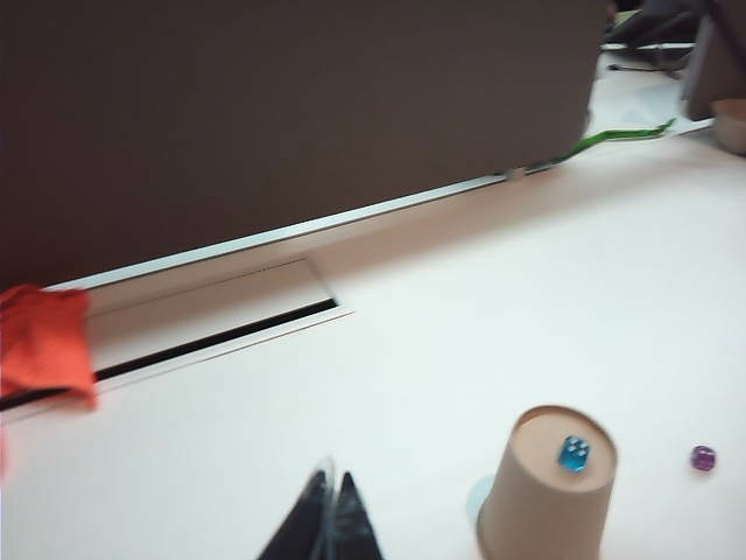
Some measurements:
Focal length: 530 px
**Question:** Is the blue die at x=574, y=454 left or right of the gripper, and by how much (millimeters)? Answer in a sentence.
**Answer:** The side offset from the fingertips to the blue die at x=574, y=454 works out to 102 millimetres to the right.

**Question:** State whether the purple die at x=703, y=455 appears left or right of the gripper. Answer in a sentence.
**Answer:** In this image, the purple die at x=703, y=455 sits on the gripper's right.

**Question:** The purple die at x=703, y=455: how far in front of the fingers, along the direction the hand points (millimeters)? Answer in a sentence.
**Answer:** Projected onto the approach axis, the distance from the fingertips to the purple die at x=703, y=455 comes to 192 millimetres.

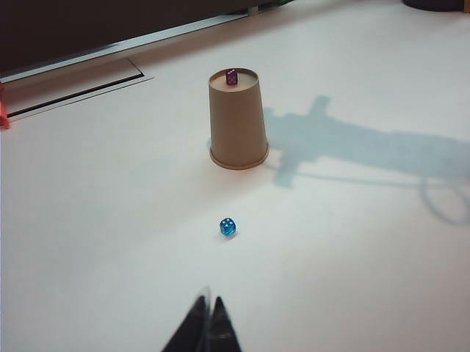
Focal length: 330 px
**Question:** The blue die at x=228, y=224: how far in front of the fingers, along the direction the hand points (millimeters)? Answer in a sentence.
**Answer:** Projected onto the approach axis, the distance from the fingertips to the blue die at x=228, y=224 comes to 186 millimetres.

